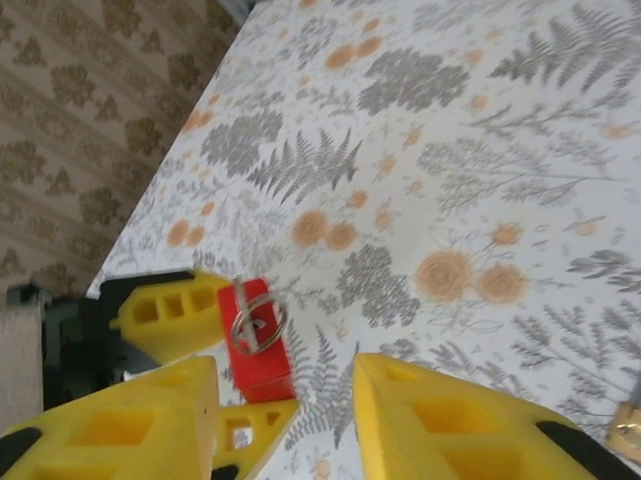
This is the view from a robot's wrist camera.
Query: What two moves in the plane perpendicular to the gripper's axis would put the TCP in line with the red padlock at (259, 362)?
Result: In the gripper's own frame, pointing the fingers straight at the red padlock at (259, 362) calls for a shift of 0.8 cm left and 4.4 cm down.
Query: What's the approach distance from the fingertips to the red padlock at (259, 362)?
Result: Counting only the direction the gripper points, the red padlock at (259, 362) is ahead of the jaw tips by 4.8 cm.
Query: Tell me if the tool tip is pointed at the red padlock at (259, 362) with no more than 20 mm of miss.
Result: no
